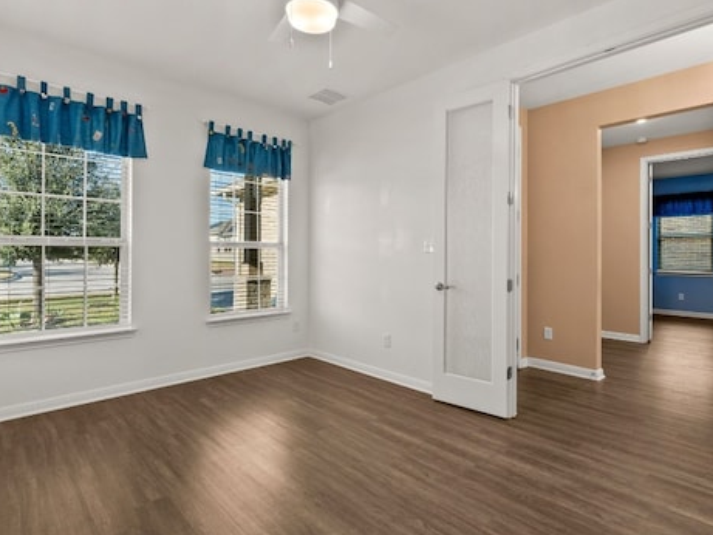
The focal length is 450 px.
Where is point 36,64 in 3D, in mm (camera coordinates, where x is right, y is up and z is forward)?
(-2381, 1519, 3323)

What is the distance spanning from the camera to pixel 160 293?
13.3ft

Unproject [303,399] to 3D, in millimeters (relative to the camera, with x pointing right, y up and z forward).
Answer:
(-426, -1080, 3717)

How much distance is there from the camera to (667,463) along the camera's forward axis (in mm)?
2592

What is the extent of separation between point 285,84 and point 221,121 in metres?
0.76

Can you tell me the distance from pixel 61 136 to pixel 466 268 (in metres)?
3.29

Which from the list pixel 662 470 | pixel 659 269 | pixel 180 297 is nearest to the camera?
pixel 662 470

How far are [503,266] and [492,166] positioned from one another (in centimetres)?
76

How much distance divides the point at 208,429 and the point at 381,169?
2744 millimetres

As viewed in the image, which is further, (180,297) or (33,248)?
(180,297)

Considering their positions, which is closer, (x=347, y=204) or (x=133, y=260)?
(x=133, y=260)

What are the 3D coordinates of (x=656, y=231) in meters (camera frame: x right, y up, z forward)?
(6.05, 0.74, 8.82)

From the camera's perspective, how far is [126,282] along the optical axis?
3.89 metres

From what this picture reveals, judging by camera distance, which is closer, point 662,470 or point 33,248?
point 662,470

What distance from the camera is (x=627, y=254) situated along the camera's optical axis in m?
6.34

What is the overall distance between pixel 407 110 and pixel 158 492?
350 centimetres

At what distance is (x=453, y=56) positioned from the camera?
11.7 feet

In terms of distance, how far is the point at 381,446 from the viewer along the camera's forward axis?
2838 millimetres

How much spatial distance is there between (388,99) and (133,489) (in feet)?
12.1

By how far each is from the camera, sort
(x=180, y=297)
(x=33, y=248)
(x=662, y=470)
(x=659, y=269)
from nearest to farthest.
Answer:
(x=662, y=470) < (x=33, y=248) < (x=180, y=297) < (x=659, y=269)

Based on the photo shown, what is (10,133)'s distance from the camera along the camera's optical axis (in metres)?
3.18

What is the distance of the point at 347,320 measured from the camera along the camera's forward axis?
4.78 m

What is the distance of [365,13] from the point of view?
2392 millimetres
